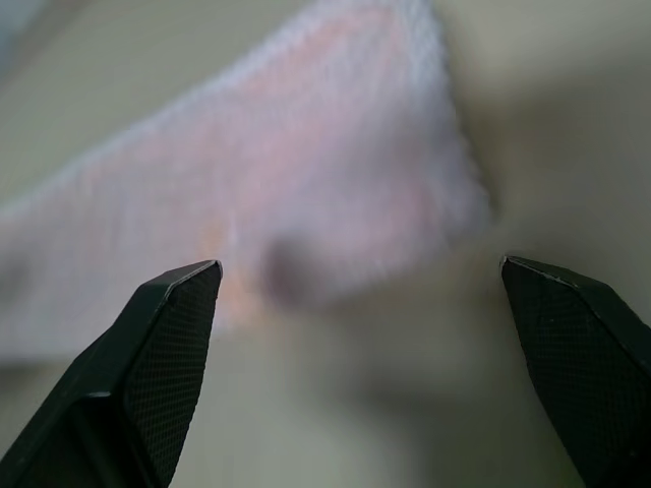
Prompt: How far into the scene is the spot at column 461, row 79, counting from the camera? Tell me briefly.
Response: Approximately 0.117 m.

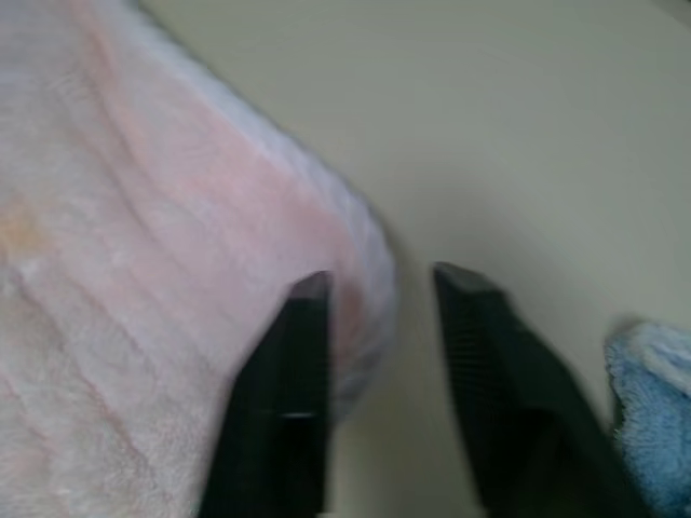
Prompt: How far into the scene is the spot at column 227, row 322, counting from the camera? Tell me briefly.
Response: Approximately 0.124 m.

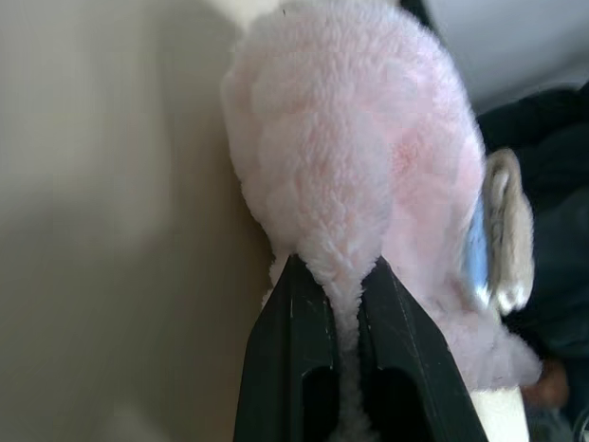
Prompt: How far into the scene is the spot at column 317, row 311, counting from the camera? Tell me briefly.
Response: Approximately 0.064 m.

